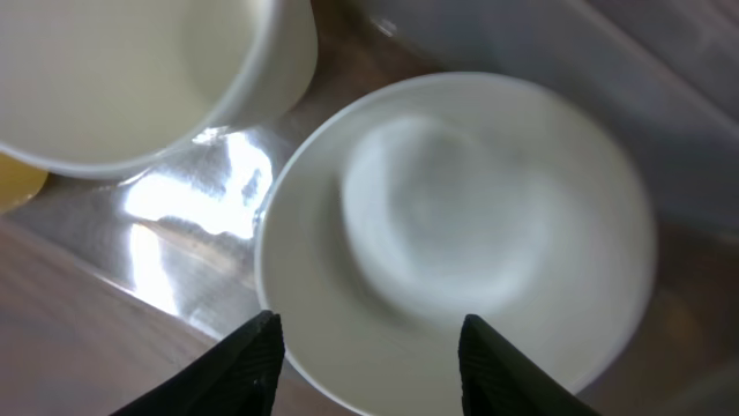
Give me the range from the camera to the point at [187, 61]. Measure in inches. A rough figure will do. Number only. 6
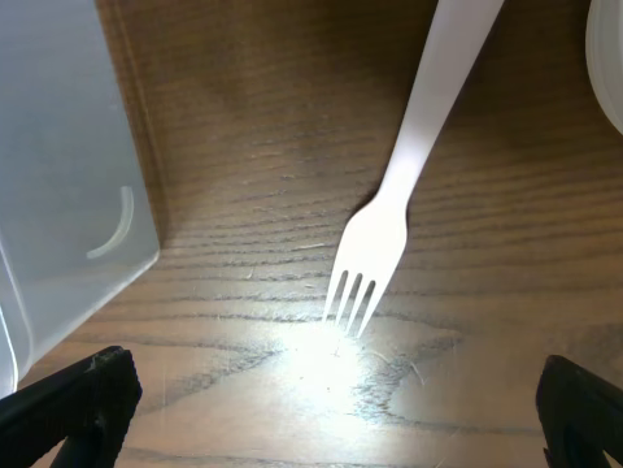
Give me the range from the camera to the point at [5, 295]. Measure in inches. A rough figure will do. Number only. 4
